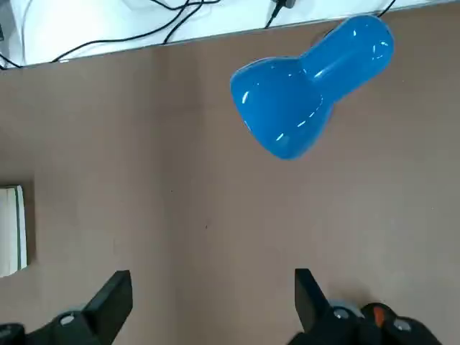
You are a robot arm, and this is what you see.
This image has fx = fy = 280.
[request] What is the remaining forward travel for the fingers to reach the blue lamp seen at (284, 96)?
[reply] Approx. 10.0 cm.
[request] do i go right to grab the blue lamp seen at (284, 96)?
[reply] yes
[request] To point my fingers straight at the blue lamp seen at (284, 96), up or down in my image?
[reply] Shift up.
